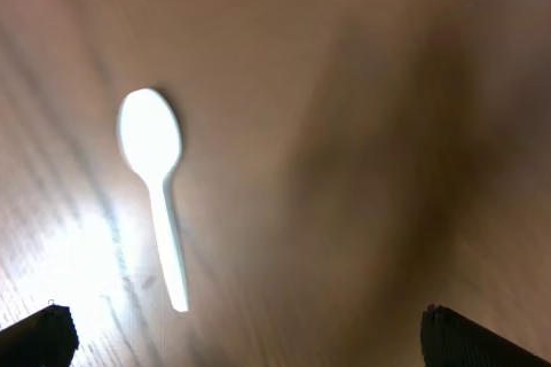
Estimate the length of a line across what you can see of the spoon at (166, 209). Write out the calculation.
Real size ~ 15.0 cm
Edges: (137, 91), (186, 286)
Apparent size = sqrt((186 - 137)**2 + (286 - 91)**2) = 201 px
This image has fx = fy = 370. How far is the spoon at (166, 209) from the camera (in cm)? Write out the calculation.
Depth = focal length * real size / apparent size = 370 * 15.0 / 201 = 27.6 cm
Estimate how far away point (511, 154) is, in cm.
28.7
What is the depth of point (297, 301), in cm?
29.3
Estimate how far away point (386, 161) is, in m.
0.28
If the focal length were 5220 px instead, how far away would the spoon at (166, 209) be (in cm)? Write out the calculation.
Depth = focal length * real size / apparent size = 5220 * 15.0 / 201 = 389.6 cm
